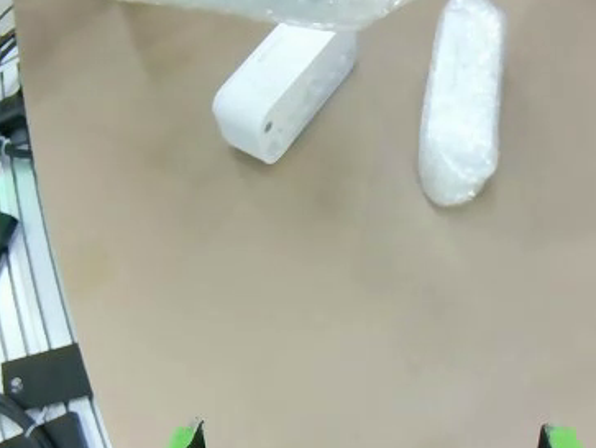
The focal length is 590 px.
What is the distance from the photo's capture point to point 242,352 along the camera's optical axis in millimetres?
438

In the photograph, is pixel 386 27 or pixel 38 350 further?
pixel 38 350

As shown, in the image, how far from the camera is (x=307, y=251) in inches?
18.29

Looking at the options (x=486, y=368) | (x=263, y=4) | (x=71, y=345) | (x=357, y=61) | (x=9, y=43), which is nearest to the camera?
(x=263, y=4)

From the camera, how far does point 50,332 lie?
622 mm

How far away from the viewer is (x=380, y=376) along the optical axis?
417 mm

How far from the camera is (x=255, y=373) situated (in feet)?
1.410

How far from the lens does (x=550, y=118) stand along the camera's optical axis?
1.597 feet

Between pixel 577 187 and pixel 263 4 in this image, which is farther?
pixel 577 187

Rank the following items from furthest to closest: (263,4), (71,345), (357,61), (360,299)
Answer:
(71,345)
(357,61)
(360,299)
(263,4)

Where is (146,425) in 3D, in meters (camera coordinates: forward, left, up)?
(0.422, 0.116, -0.151)

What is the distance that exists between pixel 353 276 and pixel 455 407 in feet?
0.412

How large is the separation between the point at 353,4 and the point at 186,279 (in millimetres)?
319

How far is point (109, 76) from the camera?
1.876 feet

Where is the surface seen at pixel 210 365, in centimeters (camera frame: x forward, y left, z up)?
(43.7, 6.7, -10.6)

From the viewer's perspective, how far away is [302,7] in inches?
8.02

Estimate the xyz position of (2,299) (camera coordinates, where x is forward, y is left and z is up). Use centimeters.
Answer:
(64.9, 35.5, -8.4)

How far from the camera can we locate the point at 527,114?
0.492 metres

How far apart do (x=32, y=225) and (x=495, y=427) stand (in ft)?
1.879

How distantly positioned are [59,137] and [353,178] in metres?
0.291

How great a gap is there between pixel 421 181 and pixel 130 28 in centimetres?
35.4

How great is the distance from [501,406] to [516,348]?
45 mm

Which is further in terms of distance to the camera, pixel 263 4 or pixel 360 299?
pixel 360 299
